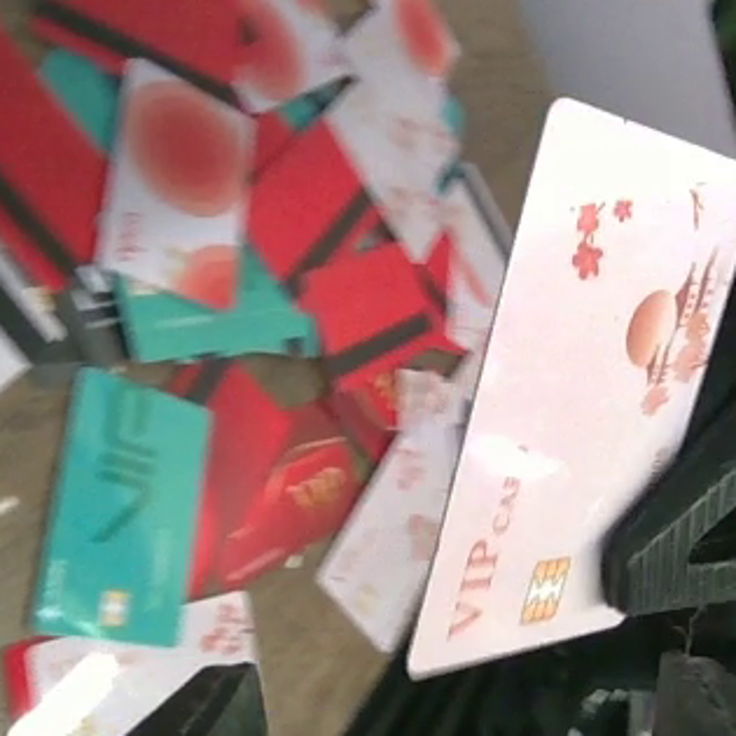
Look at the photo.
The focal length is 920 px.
Q1. If the picture were gradually cropped from its left side, which of the white VIP card at [636, 216] or the teal card at [115, 550] would survive longer?
A1. the white VIP card

Q2. Suppose a hand passes sideways just in front of the lens, blocking the white VIP card at [636, 216] later than the teal card at [115, 550]. From which side, right or left, did it enter?
A2. left

Q3. Suppose a leash fixed at the camera lets a toy go as far as the teal card at [115, 550] at most. Could the toy get to the white VIP card at [636, 216]?
A3. yes

